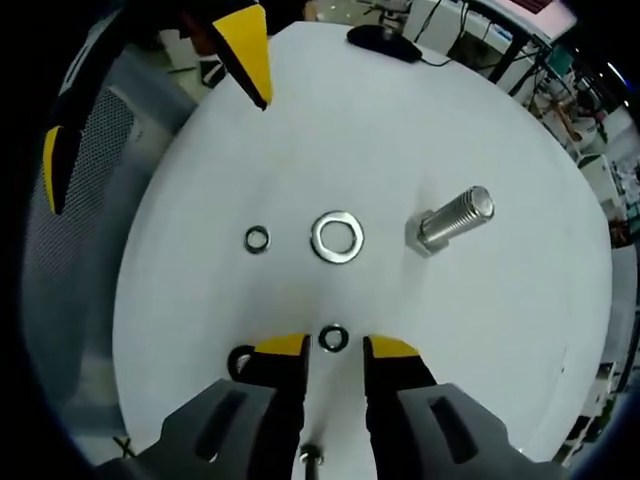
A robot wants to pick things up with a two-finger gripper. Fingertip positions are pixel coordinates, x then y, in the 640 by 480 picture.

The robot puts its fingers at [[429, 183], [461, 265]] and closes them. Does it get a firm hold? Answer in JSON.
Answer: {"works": true}

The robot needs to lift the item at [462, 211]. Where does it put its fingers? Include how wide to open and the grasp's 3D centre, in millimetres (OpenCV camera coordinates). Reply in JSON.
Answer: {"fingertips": [[433, 191], [463, 254]], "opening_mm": 41, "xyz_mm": [70, -13, 108]}

